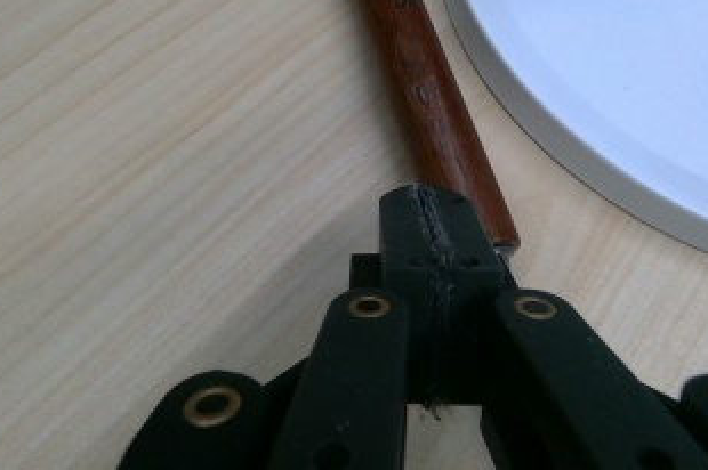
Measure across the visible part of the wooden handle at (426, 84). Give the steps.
Actual size: about 1.5 cm
Edges: (396, 97), (451, 74)
Size in pixels = sqrt((451 - 396)^2 + (97 - 74)^2) = 60 px
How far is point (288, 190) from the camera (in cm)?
12.7
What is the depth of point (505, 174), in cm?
13.1
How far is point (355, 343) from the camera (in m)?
0.063
